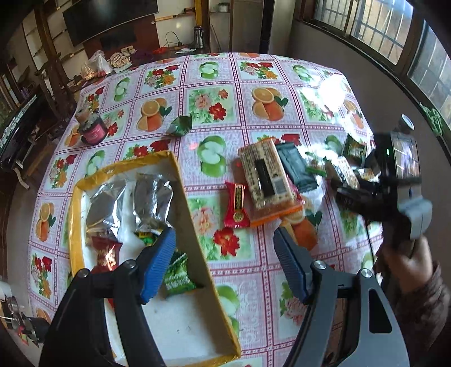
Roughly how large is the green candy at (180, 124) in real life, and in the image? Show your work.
Actual size ≈ 4.3 cm
Opposite edges: (174, 137), (186, 115)
Size in the image = √((186 − 174)² + (137 − 115)²) = 25 px
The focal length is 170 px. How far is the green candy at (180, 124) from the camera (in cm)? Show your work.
Depth = focal length × actual size / size in the image = 170 × 4.3 / 25 = 29.2 cm
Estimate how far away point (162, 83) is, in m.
0.34
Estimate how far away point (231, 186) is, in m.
0.23
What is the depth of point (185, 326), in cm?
15.9
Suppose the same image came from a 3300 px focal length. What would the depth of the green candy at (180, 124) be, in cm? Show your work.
Depth = focal length × actual size / size in the image = 3300 × 4.3 / 25 = 567.6 cm
